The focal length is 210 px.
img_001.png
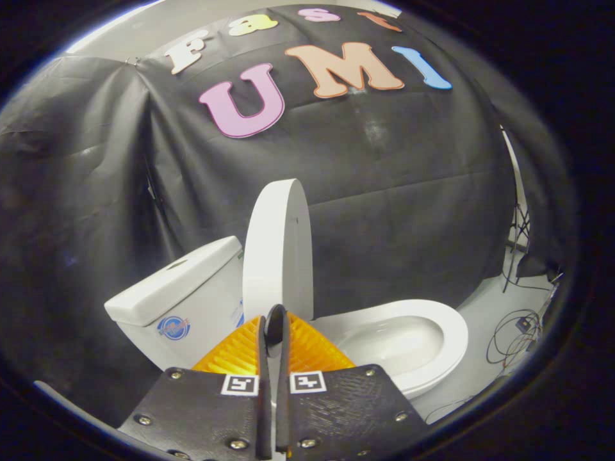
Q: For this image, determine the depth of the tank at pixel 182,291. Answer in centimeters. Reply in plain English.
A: The depth is 25.4 centimetres.
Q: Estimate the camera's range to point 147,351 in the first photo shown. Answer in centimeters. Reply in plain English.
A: The camera is 20.3 centimetres from point 147,351 in the first photo shown.
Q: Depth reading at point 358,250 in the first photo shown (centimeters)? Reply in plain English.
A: That's 75.4 centimetres.
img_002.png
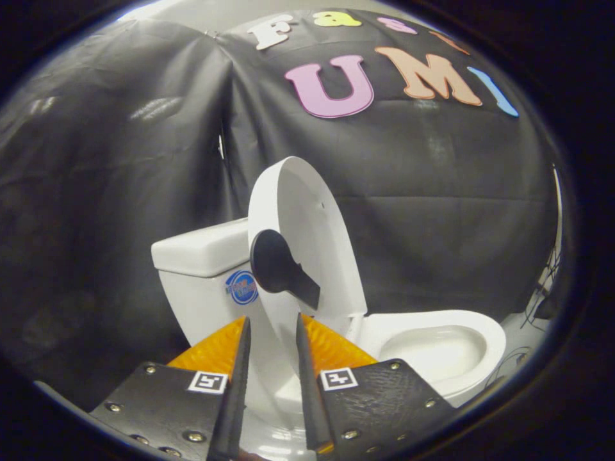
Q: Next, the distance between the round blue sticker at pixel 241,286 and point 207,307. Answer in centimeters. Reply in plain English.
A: It comes to 4.7 centimetres.
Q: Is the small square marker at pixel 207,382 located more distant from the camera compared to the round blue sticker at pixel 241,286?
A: Nope.
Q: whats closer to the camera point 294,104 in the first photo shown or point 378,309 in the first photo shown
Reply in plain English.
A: Point 378,309 in the first photo shown.
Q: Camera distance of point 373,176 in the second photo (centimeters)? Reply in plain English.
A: About 67.6 centimetres.
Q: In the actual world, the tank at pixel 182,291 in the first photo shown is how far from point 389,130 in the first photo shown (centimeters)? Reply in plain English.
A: The distance is about 78.6 centimetres.
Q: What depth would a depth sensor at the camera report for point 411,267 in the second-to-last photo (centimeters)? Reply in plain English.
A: Looks like 73.6 centimetres.
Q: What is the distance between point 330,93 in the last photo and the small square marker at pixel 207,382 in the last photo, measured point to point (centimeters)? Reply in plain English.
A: Around 89.4 centimetres.
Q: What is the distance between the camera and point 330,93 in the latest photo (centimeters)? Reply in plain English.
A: Estimated at 63.3 centimetres.
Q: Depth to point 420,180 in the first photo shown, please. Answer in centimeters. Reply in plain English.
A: Estimated at 65.0 centimetres.
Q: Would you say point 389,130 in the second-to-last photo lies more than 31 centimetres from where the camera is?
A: Yep.
